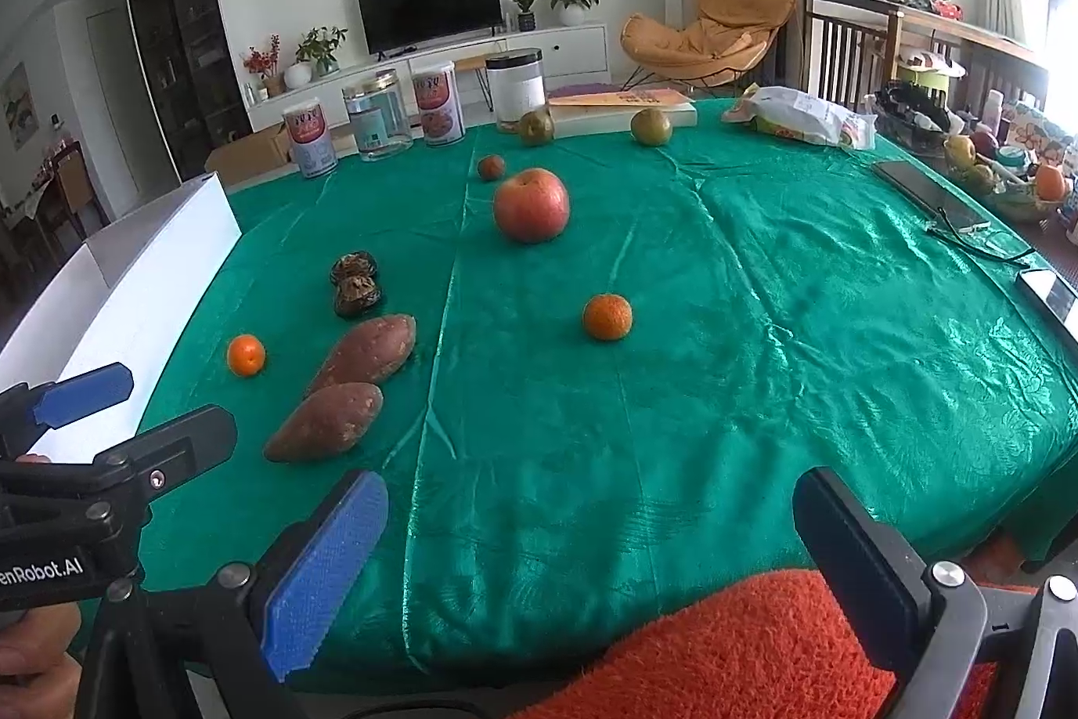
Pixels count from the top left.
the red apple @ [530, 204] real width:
6.5cm.
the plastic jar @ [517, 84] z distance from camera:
61.6cm.
